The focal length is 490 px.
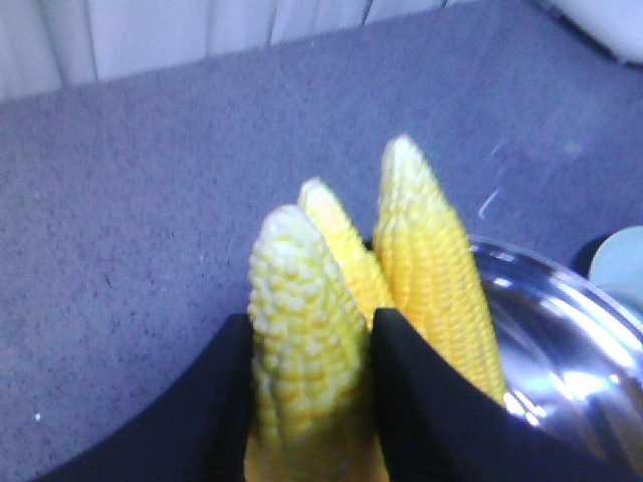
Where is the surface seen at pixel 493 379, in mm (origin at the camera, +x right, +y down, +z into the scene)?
(81, 70, 220)

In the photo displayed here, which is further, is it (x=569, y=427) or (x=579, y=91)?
(x=579, y=91)

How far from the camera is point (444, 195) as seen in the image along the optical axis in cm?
46.1

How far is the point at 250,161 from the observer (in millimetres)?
440

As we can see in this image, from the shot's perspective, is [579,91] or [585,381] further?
[579,91]

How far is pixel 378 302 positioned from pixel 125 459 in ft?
0.46

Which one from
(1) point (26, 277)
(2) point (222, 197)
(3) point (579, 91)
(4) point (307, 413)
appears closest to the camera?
(4) point (307, 413)

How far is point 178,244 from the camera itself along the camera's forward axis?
1.244 ft

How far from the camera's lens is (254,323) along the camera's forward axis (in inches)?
4.21

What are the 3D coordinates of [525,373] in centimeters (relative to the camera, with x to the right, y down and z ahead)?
(12.2, 8.7, 28.2)

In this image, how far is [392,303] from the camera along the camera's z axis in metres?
0.20

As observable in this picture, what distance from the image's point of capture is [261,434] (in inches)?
2.77

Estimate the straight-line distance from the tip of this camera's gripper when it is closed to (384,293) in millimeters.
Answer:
84

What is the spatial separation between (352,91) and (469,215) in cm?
17.8

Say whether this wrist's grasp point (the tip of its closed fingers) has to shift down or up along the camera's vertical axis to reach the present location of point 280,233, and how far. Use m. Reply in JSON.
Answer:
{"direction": "up", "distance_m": 0.027}

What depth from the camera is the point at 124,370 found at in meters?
0.32

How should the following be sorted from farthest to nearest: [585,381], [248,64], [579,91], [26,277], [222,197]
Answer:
[579,91] → [248,64] → [222,197] → [26,277] → [585,381]

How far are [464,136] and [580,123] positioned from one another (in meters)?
0.15

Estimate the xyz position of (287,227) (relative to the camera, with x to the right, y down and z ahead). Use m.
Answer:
(-0.005, 0.002, 0.107)

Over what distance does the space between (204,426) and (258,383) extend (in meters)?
0.02

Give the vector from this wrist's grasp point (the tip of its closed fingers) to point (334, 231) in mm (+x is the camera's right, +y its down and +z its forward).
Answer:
(10, -26, 74)

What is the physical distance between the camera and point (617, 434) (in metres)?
0.25

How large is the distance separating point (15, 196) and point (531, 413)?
1.249ft

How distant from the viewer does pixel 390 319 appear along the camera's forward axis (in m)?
0.11

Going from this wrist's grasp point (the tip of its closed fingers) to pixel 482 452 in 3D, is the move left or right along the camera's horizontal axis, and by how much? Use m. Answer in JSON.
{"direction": "right", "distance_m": 0.022}

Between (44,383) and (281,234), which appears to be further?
(44,383)

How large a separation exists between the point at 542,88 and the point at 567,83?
0.134 ft
